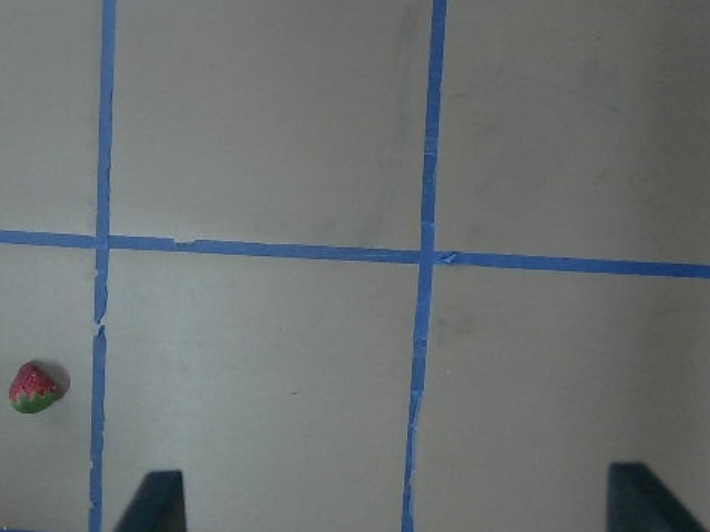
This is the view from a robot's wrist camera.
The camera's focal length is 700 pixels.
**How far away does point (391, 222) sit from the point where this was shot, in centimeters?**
51.7cm.

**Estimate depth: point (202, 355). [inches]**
21.0in.

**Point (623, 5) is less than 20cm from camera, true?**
Nope.

